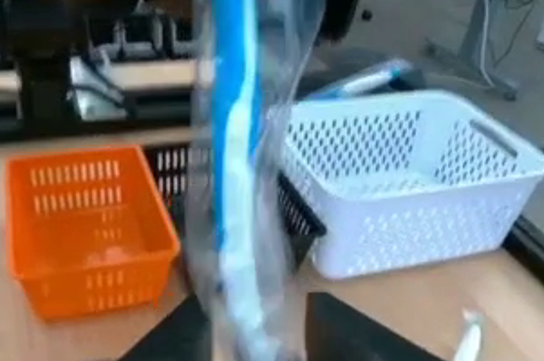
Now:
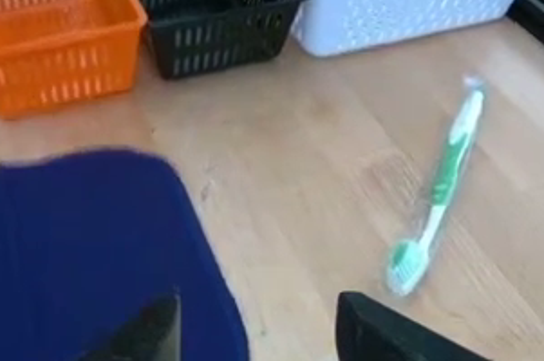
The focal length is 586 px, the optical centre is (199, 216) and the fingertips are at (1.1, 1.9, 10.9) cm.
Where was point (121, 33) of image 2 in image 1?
[157, 260]
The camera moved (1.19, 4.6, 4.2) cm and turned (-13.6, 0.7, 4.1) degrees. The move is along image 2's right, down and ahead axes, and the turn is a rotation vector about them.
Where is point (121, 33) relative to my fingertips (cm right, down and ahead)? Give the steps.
In image 1: (157, 260)
Lens distortion: small
Without the rotation = (157, 260) rotated by (13.6, -0.7, -4.1) degrees = (148, 123)
Parallax in y = 123 - 33 = 90 px
Pixels from centre = 123 - 216 = -93 px
Depth = (focal length × move down - pixels from centre × move ahead) / parallax = (586 × 4.6 - (-93) × 4.2) / 90 = (2695.6 - (-390.6)) / 90 = 3086.2 / 90 = 34.3 cm
Right of the camera = (x - centre x) × depth / focal length = (121 - 199) × 34.3 / 586 = -4.6 cm
Down from the camera = (y - centre y) × depth / focal length = (33 - 216) × 34.3 / 586 = -10.7 cm
From the fingertips = (right, down, depth) - fingertips = (-4.6, -10.7, 34.3) - (1.1, 1.9, 10.9) = (-5.7, -12.6, 23.4) cm
Between the fingers? no
